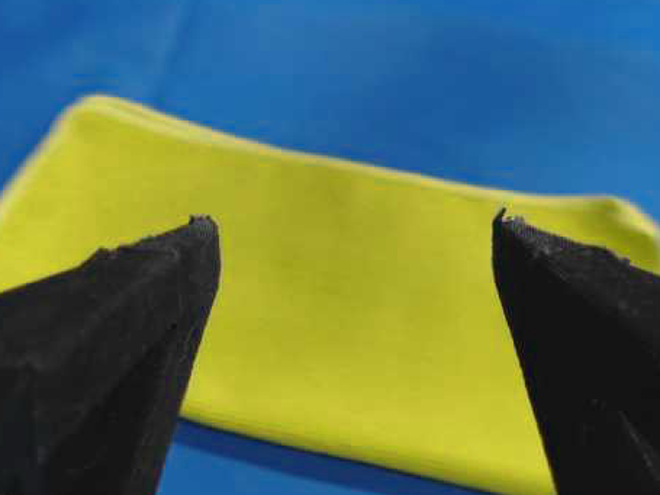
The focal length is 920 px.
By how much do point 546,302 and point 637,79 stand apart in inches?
15.95

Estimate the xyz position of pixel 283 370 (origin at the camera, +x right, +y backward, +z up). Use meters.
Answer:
(-0.018, -0.369, -0.049)

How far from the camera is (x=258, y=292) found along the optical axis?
0.39m

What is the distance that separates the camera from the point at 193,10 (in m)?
0.51

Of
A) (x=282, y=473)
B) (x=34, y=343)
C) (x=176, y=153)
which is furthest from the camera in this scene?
(x=176, y=153)

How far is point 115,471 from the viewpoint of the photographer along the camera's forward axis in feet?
0.39

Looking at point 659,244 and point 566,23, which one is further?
point 566,23

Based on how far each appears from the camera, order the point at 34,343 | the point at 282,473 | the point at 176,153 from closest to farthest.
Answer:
the point at 34,343 → the point at 282,473 → the point at 176,153

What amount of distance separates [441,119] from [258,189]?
106 millimetres

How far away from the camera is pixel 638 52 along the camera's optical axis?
0.51 metres

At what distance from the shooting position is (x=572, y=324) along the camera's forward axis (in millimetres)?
114

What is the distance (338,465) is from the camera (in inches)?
13.74

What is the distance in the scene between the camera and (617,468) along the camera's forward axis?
111mm

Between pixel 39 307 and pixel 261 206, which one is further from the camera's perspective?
pixel 261 206

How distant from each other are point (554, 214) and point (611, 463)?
12.69 inches

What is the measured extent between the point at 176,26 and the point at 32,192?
13.7 cm

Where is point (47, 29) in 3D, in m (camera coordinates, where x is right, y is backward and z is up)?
(-0.153, -0.495, 0.118)

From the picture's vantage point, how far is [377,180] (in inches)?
17.04

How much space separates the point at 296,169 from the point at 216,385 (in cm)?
12.0

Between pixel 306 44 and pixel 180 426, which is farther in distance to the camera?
pixel 306 44

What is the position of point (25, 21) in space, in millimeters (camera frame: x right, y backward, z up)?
(-166, -499, 123)

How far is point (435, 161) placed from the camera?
44.9 centimetres

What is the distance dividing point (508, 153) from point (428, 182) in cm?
4.8
